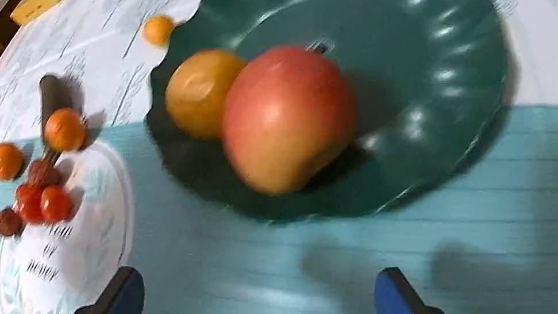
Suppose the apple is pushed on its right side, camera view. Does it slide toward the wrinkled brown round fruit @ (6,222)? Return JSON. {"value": "yes"}
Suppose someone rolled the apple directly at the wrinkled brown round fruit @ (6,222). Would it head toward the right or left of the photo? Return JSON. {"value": "left"}
